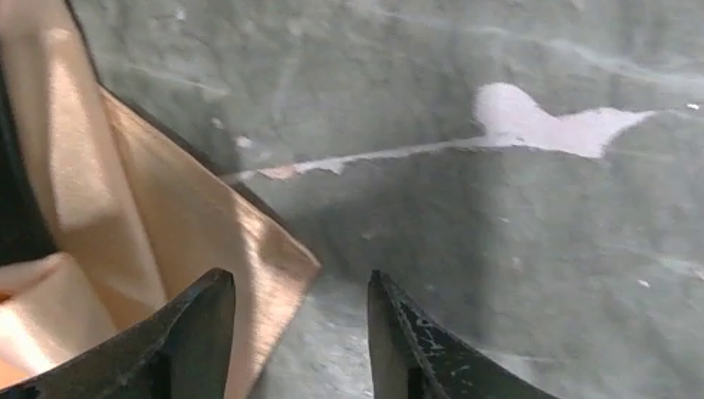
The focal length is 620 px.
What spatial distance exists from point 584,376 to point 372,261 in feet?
0.178

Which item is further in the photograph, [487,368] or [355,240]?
[355,240]

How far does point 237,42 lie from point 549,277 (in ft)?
0.304

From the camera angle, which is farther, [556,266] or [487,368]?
[556,266]

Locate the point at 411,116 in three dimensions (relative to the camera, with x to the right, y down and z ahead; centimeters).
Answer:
(1.3, -1.9, 14.2)

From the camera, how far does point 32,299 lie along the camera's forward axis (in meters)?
0.133

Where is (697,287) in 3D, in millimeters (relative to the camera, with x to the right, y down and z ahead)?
(70, 18, 129)

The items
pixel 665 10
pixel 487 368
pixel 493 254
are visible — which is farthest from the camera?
pixel 493 254

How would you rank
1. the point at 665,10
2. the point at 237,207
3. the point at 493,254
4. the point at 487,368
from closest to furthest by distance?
the point at 487,368
the point at 665,10
the point at 493,254
the point at 237,207

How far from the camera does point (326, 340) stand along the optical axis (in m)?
0.162

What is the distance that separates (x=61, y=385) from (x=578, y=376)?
0.361ft

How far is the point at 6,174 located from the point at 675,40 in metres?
0.148

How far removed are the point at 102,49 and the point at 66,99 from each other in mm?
18

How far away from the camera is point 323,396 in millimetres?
166

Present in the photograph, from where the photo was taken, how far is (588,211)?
5.24 inches

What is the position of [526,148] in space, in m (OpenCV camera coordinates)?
(0.037, -0.011, 0.135)

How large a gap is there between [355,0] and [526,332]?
8.5cm

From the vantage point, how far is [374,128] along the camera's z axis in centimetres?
14.6

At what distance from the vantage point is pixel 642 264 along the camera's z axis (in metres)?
0.131

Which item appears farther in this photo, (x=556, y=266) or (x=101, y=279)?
(x=101, y=279)

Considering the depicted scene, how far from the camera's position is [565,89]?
0.130 meters

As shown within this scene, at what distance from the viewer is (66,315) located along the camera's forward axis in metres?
0.139

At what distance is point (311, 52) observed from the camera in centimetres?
14.7
